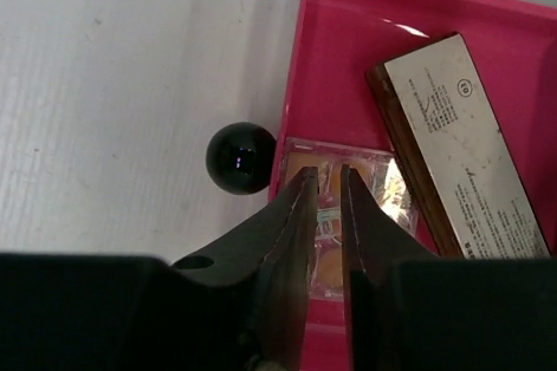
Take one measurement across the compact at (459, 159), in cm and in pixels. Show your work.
Actual span ≈ 5.0 cm
Edges: (407, 180), (507, 142)
Span in the image = sqrt((507 - 407)^2 + (180 - 142)^2) = 107 px
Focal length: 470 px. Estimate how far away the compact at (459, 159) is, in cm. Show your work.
Distance = focal length * actual span / span in the image = 470 * 5.0 / 107 = 22.0 cm
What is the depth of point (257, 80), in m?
0.253
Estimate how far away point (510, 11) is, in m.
0.198
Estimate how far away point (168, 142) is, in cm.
23.9
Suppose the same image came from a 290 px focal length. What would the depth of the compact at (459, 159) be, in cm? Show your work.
Distance = focal length * actual span / span in the image = 290 * 5.0 / 107 = 13.6 cm
